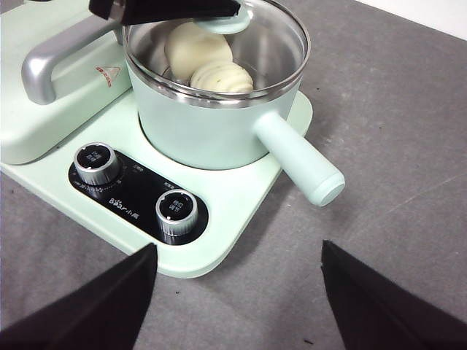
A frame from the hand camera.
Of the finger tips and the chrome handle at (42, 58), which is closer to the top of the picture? the chrome handle at (42, 58)
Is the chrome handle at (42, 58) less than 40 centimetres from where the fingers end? yes
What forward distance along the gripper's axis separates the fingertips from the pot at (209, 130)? 15.5 centimetres
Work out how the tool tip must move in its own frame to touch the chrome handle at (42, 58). 16.1 centimetres left / 6.2 centimetres up / 18.2 centimetres forward
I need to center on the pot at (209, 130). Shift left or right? left
